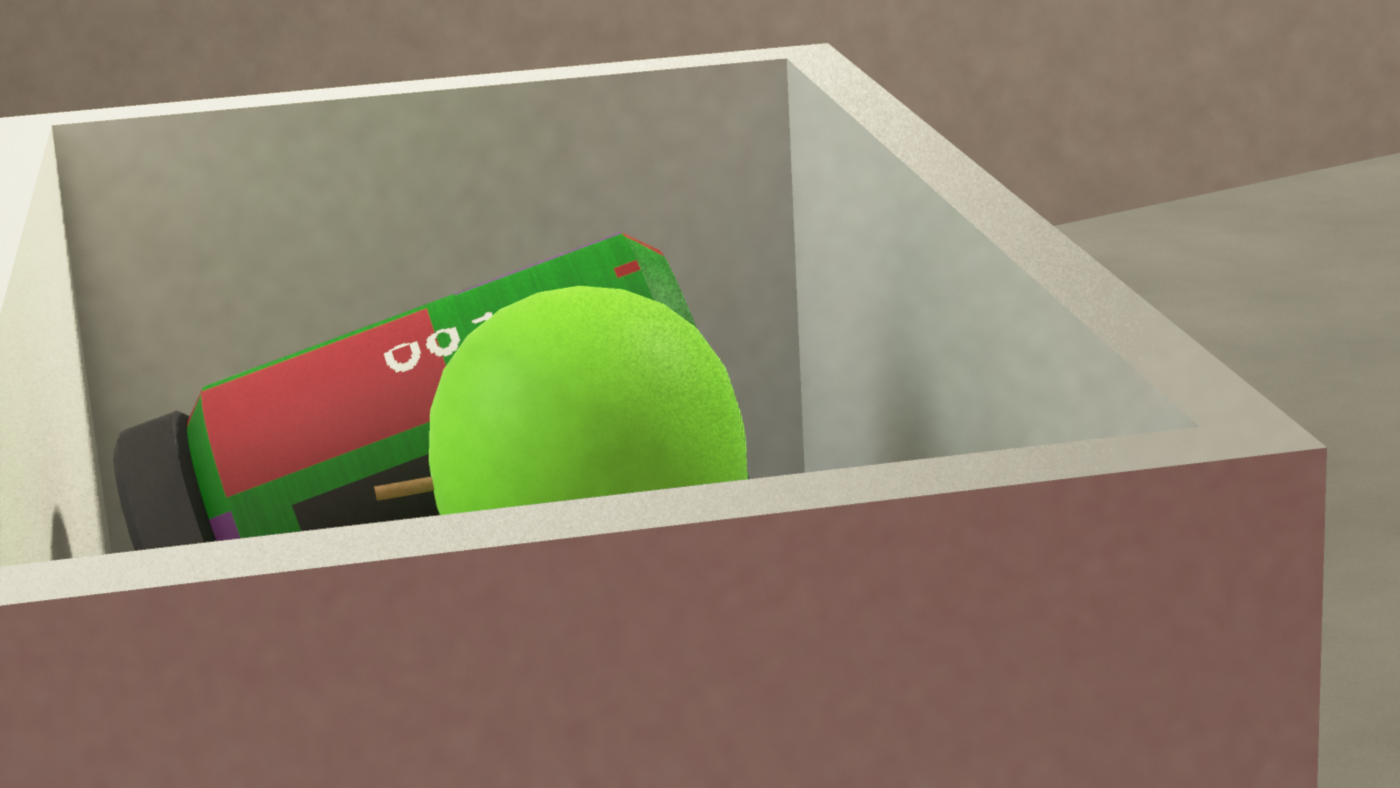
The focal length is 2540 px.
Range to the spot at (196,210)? 23.5in
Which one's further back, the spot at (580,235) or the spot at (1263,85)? the spot at (1263,85)
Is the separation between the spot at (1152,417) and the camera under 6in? no
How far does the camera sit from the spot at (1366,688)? 21.4in
